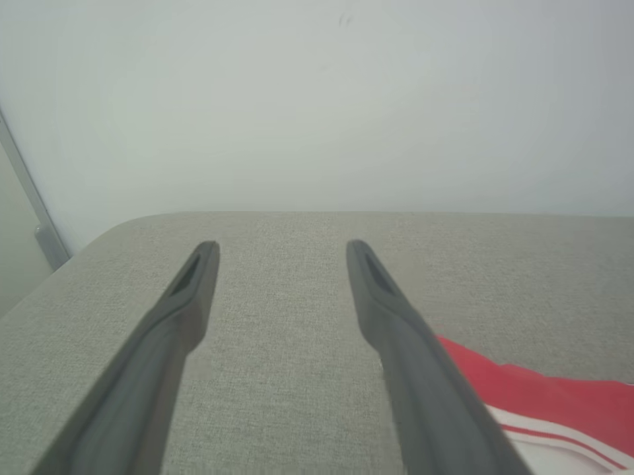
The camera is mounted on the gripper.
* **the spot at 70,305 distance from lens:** 32.8 centimeters.
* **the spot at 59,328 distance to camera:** 30.0 centimeters.
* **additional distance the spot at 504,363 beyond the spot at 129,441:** 19.6 centimeters.
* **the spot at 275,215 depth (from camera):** 48.4 centimeters.
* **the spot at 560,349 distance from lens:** 25.8 centimeters.
